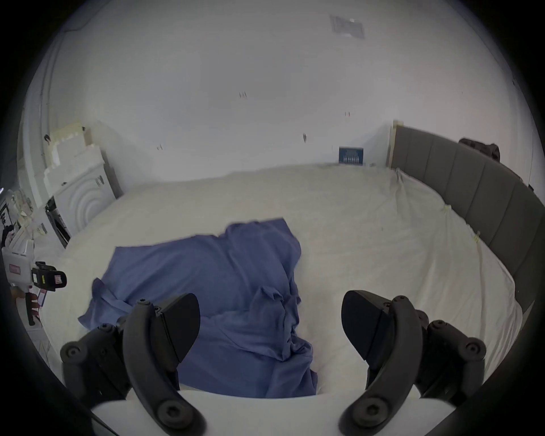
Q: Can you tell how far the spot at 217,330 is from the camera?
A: 0.236 meters or so.
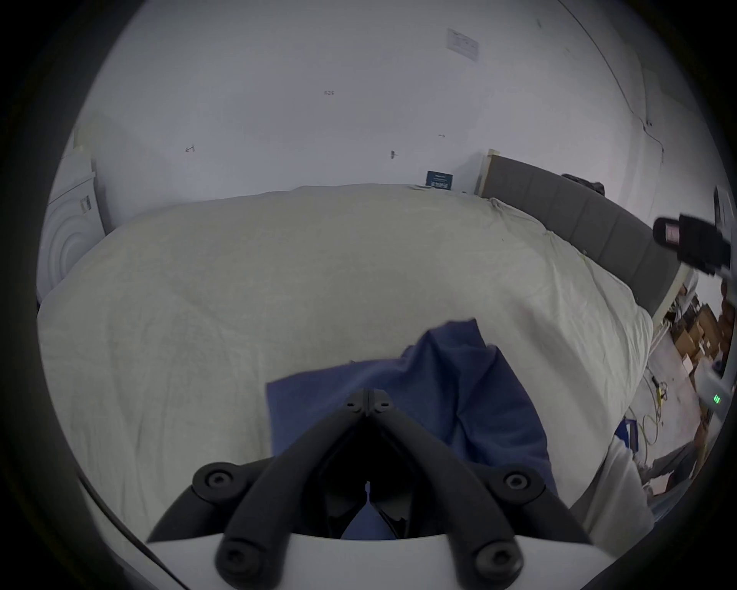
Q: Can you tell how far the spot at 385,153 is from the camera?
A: 0.929 meters or so.
